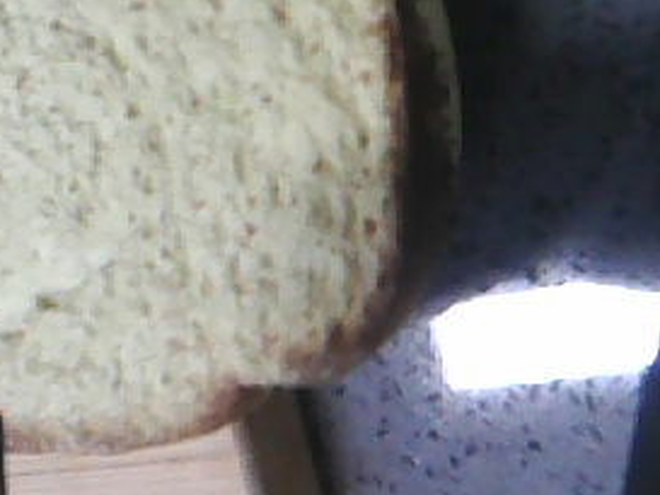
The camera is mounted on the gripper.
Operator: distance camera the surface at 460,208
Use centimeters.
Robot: Around 18cm.
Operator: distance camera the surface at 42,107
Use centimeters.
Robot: Around 18cm.
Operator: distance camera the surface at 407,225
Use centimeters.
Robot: Around 15cm.
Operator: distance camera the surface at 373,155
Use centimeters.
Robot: Around 15cm.
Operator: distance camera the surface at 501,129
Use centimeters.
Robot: Around 18cm.
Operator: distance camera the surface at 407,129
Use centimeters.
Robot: Around 15cm.
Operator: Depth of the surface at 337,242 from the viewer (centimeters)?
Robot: Around 16cm.
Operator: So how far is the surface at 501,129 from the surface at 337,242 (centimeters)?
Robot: Around 3cm.
